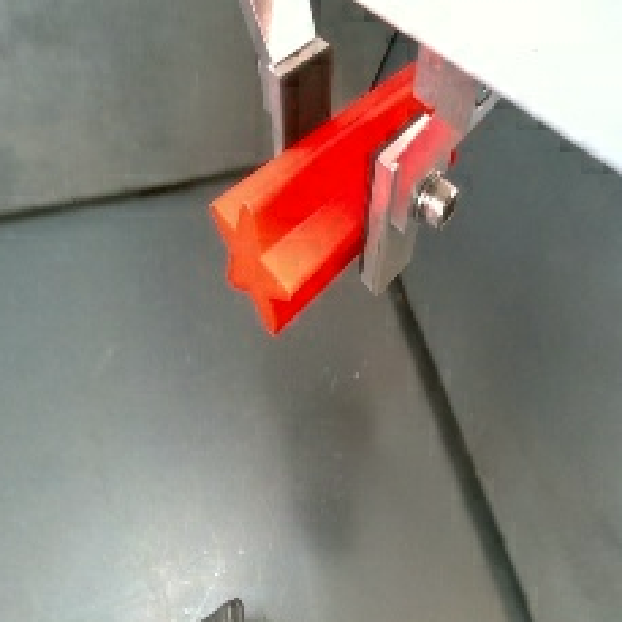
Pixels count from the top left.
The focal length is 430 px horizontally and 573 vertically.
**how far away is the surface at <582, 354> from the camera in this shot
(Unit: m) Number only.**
0.190

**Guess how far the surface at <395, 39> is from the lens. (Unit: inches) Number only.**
11.9

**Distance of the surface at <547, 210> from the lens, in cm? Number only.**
21.2

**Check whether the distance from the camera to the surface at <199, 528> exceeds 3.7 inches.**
Yes

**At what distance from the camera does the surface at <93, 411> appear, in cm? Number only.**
22.4

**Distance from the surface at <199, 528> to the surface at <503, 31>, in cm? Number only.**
19.4

